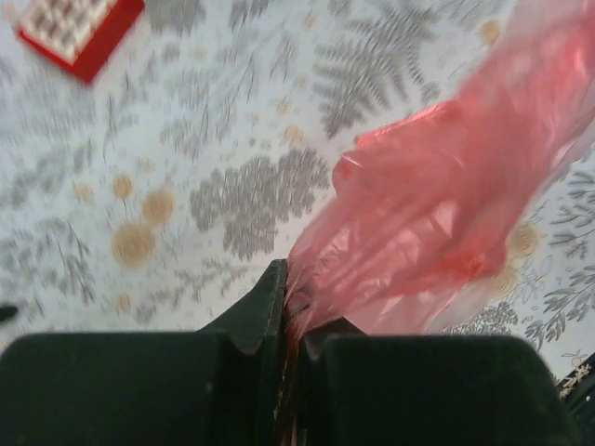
far object point (495, 380) vs point (245, 124) ... point (245, 124)
point (256, 228) ↔ point (33, 132) distance (centimetres) ... 23.2
distance from camera to point (65, 232) (centimetres) ... 33.5
point (495, 380) / point (245, 124) distance (centimetres) ... 33.2
point (256, 228) depth value (centimetres) ... 33.2
point (33, 132) observed depth (centimetres) ... 34.2
point (248, 57) to point (550, 203) dist (centimetres) ... 31.0
